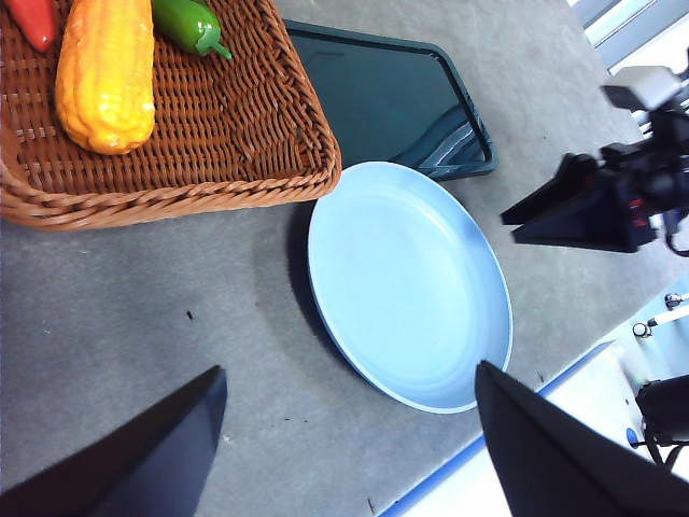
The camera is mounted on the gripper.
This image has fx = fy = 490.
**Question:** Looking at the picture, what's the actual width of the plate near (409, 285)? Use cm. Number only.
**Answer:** 19.9

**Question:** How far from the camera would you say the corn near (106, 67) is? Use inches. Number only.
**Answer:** 9.9

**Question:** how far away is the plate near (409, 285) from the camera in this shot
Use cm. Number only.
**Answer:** 39.8

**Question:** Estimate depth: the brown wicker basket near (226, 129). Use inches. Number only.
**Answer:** 13.5

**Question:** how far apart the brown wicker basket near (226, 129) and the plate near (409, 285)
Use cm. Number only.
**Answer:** 18.4

